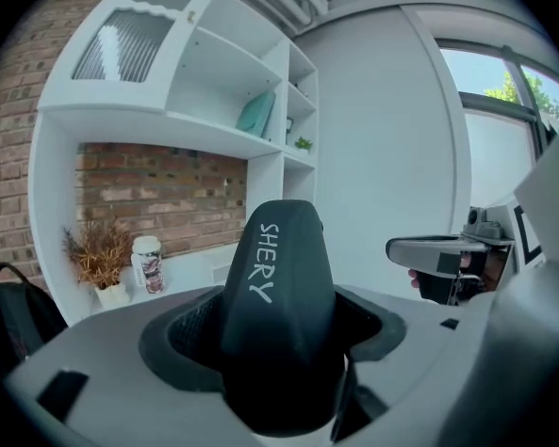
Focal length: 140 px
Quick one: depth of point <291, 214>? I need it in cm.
10.8 centimetres from the camera.

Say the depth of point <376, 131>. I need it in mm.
Looks like 517 millimetres.

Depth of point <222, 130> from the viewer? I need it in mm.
The depth is 324 millimetres.

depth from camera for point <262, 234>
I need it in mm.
Around 99 millimetres.

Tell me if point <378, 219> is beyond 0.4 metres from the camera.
Yes.

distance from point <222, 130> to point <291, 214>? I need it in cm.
Just about 36.3 centimetres.

